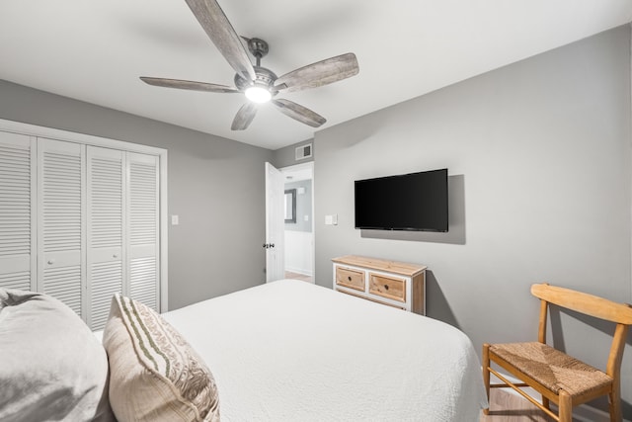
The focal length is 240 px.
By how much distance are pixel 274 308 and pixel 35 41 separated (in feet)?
7.87

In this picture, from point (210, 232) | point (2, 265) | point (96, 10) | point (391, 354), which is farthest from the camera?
point (210, 232)

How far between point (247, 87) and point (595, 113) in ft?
7.42

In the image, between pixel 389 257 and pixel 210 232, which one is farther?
pixel 210 232

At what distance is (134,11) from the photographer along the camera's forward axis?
4.50ft

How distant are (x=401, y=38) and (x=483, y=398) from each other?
2119 millimetres

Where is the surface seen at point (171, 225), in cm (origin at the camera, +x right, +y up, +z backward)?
(-183, -19, -304)

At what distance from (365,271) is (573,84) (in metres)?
2.02

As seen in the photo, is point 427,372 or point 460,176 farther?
point 460,176

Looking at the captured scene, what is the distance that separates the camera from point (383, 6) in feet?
4.40

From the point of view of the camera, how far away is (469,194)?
2.04 meters

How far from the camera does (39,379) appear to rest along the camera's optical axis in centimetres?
51

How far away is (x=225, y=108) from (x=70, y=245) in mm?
2063

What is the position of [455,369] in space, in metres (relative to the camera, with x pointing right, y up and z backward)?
(0.60, -0.67, -1.02)

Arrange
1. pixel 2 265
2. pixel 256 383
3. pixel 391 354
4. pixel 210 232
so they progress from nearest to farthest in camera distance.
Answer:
pixel 256 383, pixel 391 354, pixel 2 265, pixel 210 232

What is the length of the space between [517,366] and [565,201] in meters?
1.13

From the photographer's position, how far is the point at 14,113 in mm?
2111

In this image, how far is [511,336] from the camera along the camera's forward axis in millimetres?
1846

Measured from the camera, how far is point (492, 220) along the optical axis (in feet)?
6.30

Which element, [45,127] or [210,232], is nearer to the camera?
[45,127]

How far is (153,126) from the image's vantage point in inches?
113

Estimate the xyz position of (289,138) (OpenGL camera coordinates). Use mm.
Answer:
(-390, 1074, -3572)

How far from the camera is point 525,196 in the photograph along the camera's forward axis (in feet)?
5.84
